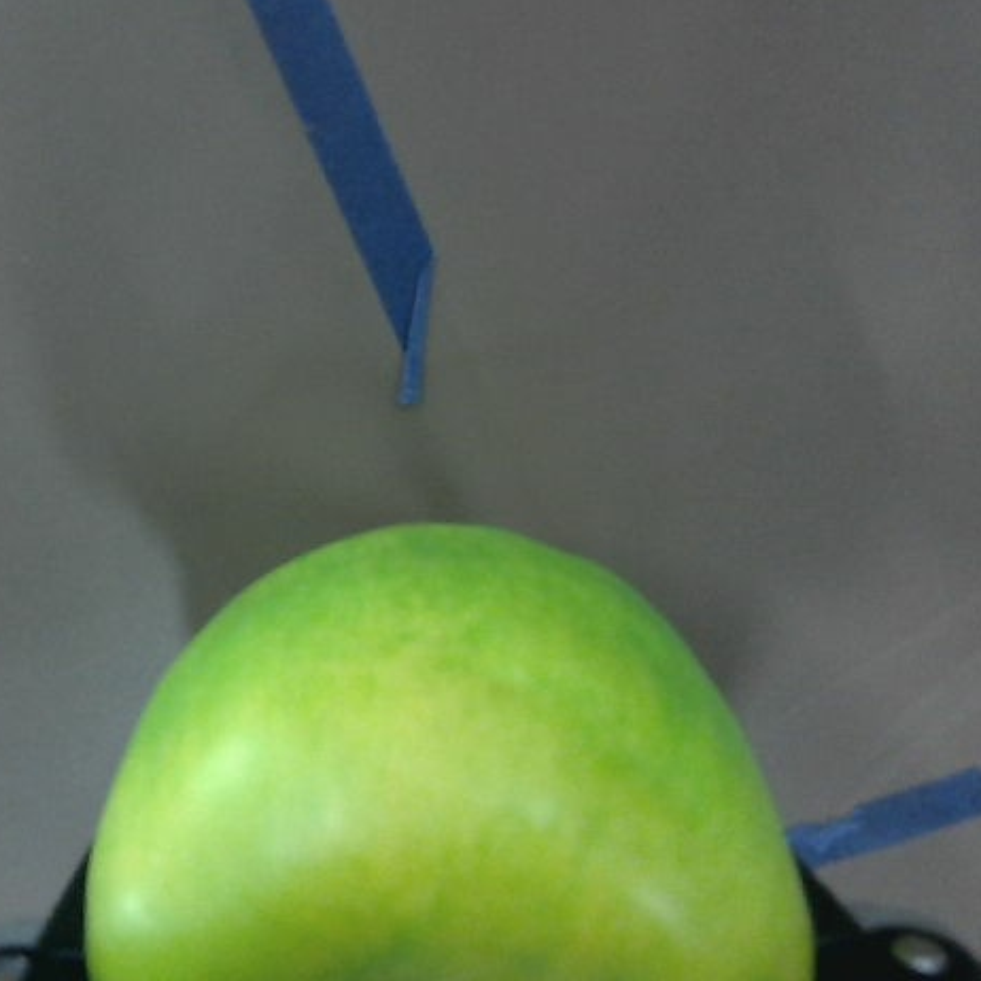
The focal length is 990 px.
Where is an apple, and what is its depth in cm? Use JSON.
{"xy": [436, 759], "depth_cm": 10.1}
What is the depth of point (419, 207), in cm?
13.9
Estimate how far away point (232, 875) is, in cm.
10.2
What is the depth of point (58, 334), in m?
0.149
